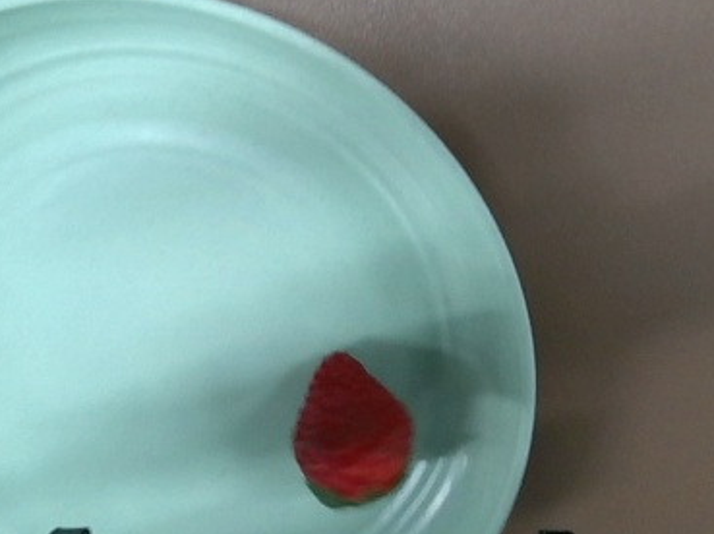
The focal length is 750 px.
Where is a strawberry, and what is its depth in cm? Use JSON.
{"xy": [355, 430], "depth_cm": 18.6}
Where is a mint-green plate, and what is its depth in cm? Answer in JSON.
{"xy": [68, 244], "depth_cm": 19.6}
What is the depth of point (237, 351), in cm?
20.3
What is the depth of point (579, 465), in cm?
21.9
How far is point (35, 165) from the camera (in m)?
0.19
